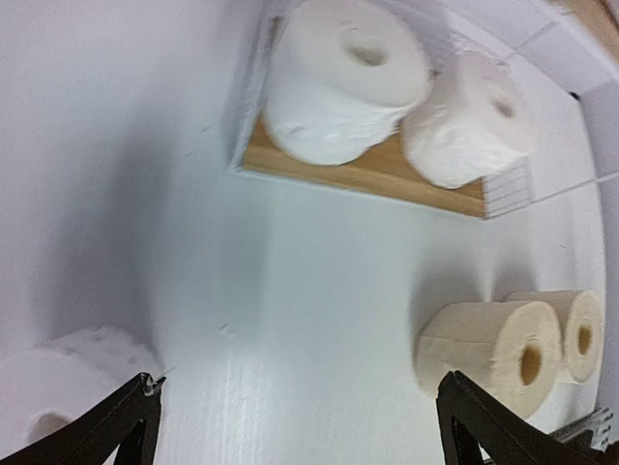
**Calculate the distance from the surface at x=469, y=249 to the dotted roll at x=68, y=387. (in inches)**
15.3 in

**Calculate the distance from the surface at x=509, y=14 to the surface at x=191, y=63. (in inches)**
23.3 in

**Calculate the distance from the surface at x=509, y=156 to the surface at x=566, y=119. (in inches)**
19.8 in

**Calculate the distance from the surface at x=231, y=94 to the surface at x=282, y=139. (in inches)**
3.2 in

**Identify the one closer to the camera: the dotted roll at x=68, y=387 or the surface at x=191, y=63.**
The dotted roll at x=68, y=387

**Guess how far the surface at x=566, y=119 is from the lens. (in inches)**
20.5 in

